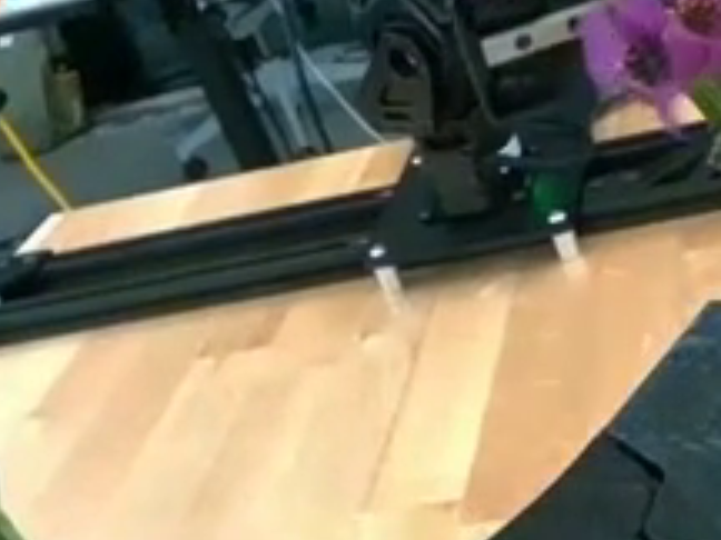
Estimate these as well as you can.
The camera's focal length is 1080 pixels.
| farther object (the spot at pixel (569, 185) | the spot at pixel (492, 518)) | The spot at pixel (569, 185). |
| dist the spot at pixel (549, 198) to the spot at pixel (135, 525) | 262 mm. |
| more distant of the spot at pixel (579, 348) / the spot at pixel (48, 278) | The spot at pixel (48, 278). |
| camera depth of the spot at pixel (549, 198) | 601 mm. |
